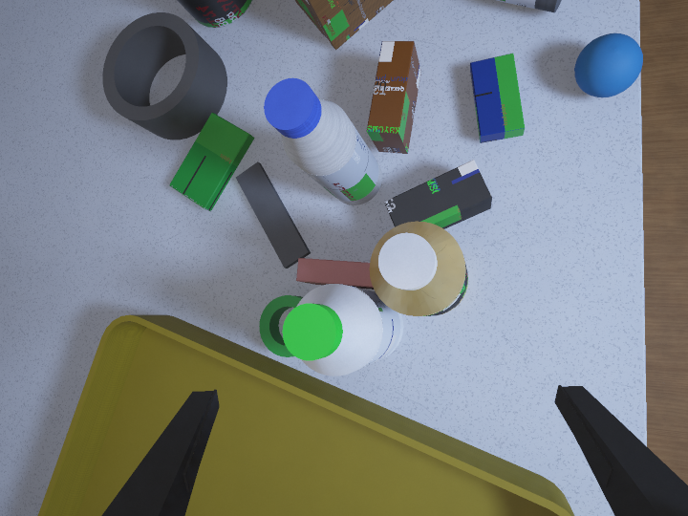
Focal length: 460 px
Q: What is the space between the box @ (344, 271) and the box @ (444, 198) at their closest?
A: 2.4 cm.
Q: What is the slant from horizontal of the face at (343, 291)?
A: 63 deg.
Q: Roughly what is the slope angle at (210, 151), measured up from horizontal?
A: 0 deg.
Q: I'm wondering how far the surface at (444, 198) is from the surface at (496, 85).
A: 10.2 cm.
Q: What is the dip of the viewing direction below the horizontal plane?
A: 73 deg.
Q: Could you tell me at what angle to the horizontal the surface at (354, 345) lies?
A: 62 deg.
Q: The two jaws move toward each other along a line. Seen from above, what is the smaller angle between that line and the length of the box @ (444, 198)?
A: 21 deg.
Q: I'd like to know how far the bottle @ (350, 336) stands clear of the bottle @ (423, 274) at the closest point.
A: 0.5 cm.
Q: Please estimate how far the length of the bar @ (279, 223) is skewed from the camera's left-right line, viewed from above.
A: 60 deg.
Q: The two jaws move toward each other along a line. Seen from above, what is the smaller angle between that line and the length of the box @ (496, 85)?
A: 86 deg.
